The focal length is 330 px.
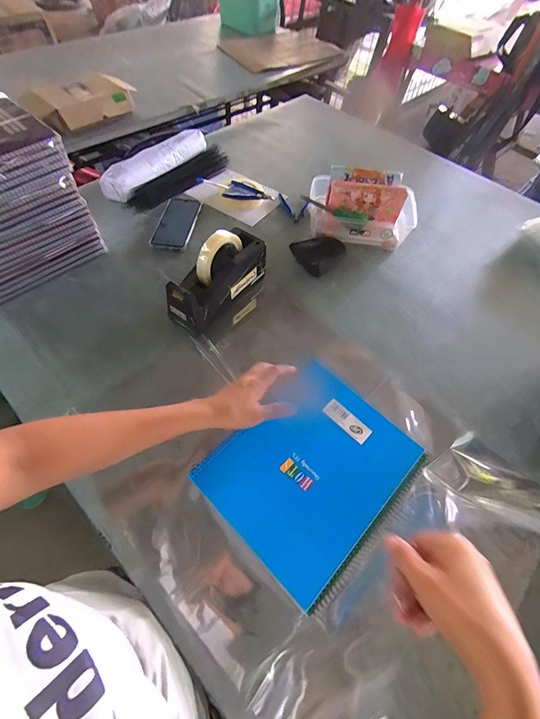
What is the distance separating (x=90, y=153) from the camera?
1371 millimetres

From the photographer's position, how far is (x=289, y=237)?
30.80 inches

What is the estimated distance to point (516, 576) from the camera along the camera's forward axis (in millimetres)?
436

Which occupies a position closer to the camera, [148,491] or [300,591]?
[300,591]

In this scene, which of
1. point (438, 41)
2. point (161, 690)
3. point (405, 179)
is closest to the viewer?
point (161, 690)

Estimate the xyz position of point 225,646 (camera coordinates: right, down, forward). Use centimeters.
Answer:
(-5.2, 33.8, 39.5)

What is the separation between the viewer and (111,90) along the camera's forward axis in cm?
128.7

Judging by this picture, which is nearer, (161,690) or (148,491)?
(161,690)

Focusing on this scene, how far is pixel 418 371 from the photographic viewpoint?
0.597 metres

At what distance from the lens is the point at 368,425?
476mm

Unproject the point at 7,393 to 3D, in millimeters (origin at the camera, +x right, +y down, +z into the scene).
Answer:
(-432, 57, 552)

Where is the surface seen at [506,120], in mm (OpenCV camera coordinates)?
(1092, -1105, 1545)

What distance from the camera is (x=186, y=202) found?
2.729ft

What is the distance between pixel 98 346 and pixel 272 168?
0.740 meters

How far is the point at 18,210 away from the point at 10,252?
0.086m

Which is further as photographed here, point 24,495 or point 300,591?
point 300,591

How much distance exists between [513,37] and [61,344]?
2235 mm

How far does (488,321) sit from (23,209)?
0.887 metres

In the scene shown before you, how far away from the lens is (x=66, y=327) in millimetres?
607

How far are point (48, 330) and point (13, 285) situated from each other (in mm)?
165

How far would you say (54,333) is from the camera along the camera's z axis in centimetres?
60.1

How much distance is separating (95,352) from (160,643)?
1.442 feet

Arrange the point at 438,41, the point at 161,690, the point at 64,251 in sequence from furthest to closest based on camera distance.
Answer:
the point at 438,41
the point at 64,251
the point at 161,690
